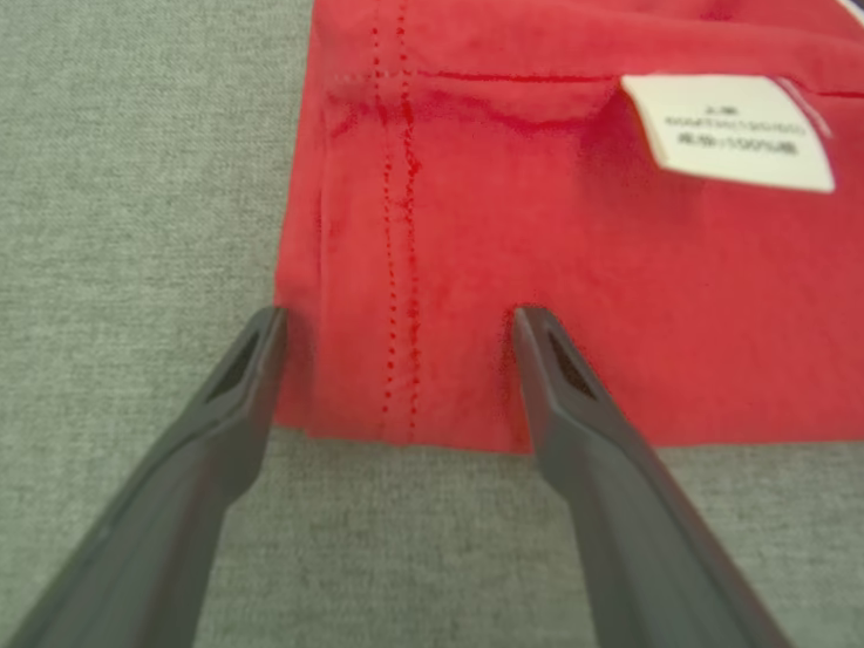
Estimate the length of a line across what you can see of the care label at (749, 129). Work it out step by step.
Actual span ≈ 2.6 cm
Edge pixels: (640, 117), (819, 137)
Span in the image = √((819 - 640)² + (137 - 117)²) = 180 px
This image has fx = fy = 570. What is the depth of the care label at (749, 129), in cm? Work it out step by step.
Depth = focal length · actual span / span in the image = 570 · 2.6 / 180 = 8.2 cm
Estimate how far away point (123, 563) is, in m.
0.060
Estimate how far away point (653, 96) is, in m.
0.094
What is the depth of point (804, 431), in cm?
9.7
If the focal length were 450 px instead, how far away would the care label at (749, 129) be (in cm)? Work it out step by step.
Depth = focal length · actual span / span in the image = 450 · 2.6 / 180 = 6.5 cm
